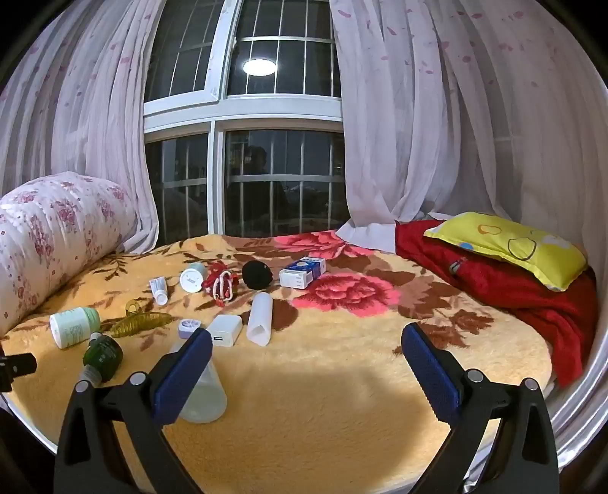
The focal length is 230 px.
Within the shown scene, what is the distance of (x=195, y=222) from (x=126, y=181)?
1.031 ft

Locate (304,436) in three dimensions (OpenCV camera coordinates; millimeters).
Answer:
(-2, 119, 130)

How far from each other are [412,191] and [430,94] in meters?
0.366

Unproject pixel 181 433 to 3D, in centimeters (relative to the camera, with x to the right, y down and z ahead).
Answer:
(-9.0, 12.2, 11.7)

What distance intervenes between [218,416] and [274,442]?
0.045 metres

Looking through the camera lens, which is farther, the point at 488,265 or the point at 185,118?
the point at 185,118

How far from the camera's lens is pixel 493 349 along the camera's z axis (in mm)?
188

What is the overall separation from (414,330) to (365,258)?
50.1cm

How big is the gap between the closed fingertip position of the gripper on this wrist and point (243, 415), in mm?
93

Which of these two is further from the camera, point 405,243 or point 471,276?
point 405,243

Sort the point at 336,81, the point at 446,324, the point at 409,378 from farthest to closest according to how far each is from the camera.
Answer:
the point at 336,81 → the point at 446,324 → the point at 409,378

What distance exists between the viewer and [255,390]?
175mm

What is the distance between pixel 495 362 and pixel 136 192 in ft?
3.053

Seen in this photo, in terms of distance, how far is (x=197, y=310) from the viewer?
340 millimetres

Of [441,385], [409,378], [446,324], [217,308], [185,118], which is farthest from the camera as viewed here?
[185,118]

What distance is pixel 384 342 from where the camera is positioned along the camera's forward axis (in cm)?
25.2

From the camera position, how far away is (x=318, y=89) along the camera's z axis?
2.274ft

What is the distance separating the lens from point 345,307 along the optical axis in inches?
14.60

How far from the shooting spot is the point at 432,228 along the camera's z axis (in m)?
0.537

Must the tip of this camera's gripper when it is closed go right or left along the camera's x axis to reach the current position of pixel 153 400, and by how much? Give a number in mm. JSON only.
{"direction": "left", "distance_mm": 51}

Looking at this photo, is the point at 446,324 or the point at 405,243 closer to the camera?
the point at 446,324

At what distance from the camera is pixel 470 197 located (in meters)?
0.626

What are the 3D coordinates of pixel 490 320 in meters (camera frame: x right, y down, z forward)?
(0.291, 0.089, 0.277)

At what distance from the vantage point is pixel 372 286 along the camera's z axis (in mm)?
443

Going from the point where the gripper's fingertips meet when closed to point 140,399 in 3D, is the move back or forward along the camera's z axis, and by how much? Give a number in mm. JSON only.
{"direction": "back", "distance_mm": 78}

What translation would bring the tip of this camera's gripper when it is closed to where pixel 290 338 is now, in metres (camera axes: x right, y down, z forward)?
(-0.021, 0.059, 0.160)

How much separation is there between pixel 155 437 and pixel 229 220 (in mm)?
831
